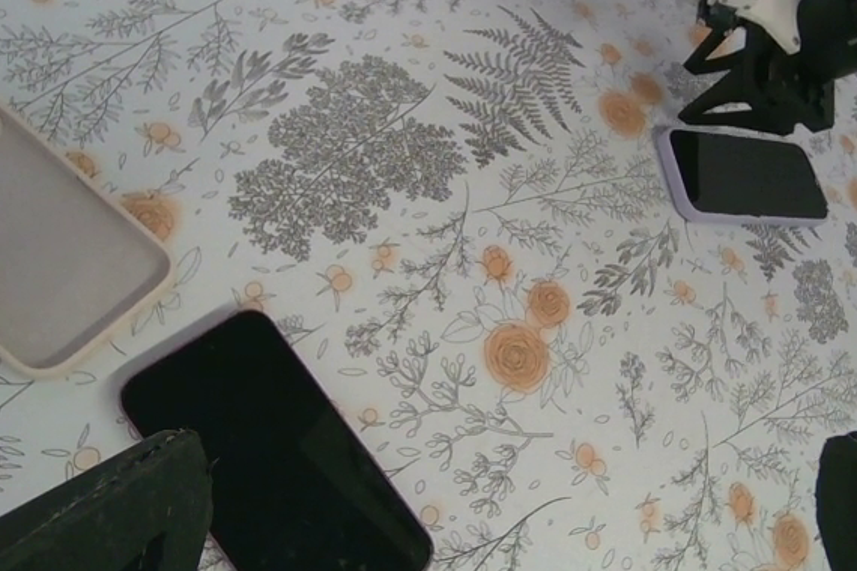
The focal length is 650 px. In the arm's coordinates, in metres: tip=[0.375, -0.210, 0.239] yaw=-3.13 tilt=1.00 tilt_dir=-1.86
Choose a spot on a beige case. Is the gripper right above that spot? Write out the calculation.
Beige case: pixel (5, 235)
Where the gripper would land: (301, 547)
Offset right in the image ≈ -0.145 m
Offset up in the image ≈ 0.122 m
Image right, in the arm's axes = (cos(yaw), sin(yaw)) = (cos(-3.13), sin(-3.13)) = (-1.000, -0.012)
Image up, in the arm's axes = (-sin(yaw), cos(yaw)) = (0.012, -1.000)
Move = offset right * image right + offset up * image up = -0.145 * (-1.000, -0.012) + 0.122 * (0.012, -1.000) = (0.146, -0.120) m
Target = tip + move = (0.375, -0.210) + (0.146, -0.120) = (0.521, -0.330) m
Distance to move = sqrt(0.146^2 + (-0.120)^2) = 0.189 m
Lined up (within 0.02 m)? 0.189 >= 0.02, so no
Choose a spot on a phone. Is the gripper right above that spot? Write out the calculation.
Phone: pixel (740, 178)
Where the gripper would land: (301, 547)
Offset right in the image ≈ 0.288 m
Offset up in the image ≈ 0.257 m
Image right, in the arm's axes = (cos(yaw), sin(yaw)) = (cos(-3.13), sin(-3.13)) = (-1.000, -0.012)
Image up, in the arm's axes = (-sin(yaw), cos(yaw)) = (0.012, -1.000)
Move = offset right * image right + offset up * image up = 0.288 * (-1.000, -0.012) + 0.257 * (0.012, -1.000) = (-0.285, -0.260) m
Target = tip + move = (0.375, -0.210) + (-0.285, -0.260) = (0.090, -0.470) m
Distance to move = sqrt((-0.285)^2 + (-0.260)^2) = 0.386 m
Lined up (within 0.02 m)? 0.386 >= 0.02, so no
